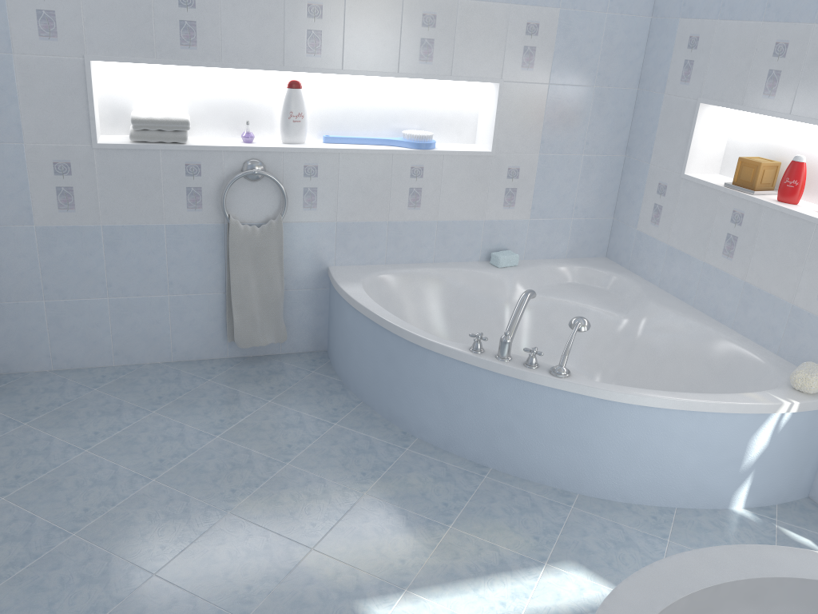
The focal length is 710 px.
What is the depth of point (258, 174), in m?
3.096
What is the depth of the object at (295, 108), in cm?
316.7
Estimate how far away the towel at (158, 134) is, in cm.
300.8
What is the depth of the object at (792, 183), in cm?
278.8
